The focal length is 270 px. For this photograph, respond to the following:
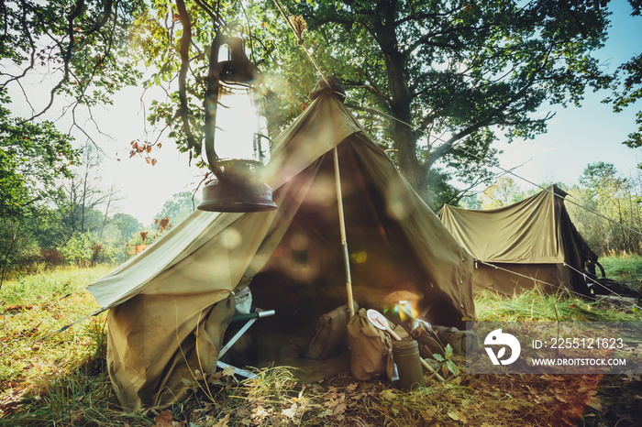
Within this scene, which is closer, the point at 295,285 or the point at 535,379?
the point at 535,379

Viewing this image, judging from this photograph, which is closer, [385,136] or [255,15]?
[255,15]

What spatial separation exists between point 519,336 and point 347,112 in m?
3.41

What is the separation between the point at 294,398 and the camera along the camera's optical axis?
2258mm

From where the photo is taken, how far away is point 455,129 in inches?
446

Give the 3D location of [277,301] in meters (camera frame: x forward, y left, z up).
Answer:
(4.44, 0.73, -1.48)

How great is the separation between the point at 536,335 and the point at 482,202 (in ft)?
104

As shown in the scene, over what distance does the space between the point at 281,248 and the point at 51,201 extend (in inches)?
1055

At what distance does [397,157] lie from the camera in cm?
866

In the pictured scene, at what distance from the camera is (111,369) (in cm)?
225

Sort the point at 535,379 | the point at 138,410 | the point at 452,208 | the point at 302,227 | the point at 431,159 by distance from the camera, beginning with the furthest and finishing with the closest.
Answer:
the point at 431,159 > the point at 452,208 > the point at 302,227 > the point at 535,379 > the point at 138,410

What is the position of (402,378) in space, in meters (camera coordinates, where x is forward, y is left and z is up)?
(2.31, -0.71, -1.44)

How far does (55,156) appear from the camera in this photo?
681cm

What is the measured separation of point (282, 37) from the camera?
6.35m

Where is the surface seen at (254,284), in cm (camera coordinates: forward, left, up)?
(453, 113, -121)

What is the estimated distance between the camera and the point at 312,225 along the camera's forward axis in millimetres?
4500

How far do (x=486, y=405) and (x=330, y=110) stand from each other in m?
3.20

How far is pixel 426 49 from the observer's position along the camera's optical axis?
9.73 m

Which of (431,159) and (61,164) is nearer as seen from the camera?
(61,164)

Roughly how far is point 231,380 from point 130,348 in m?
0.87

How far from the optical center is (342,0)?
6.82 m

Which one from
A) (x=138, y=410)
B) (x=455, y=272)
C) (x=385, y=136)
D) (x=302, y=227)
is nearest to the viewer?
(x=138, y=410)

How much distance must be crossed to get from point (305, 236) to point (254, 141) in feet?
10.2
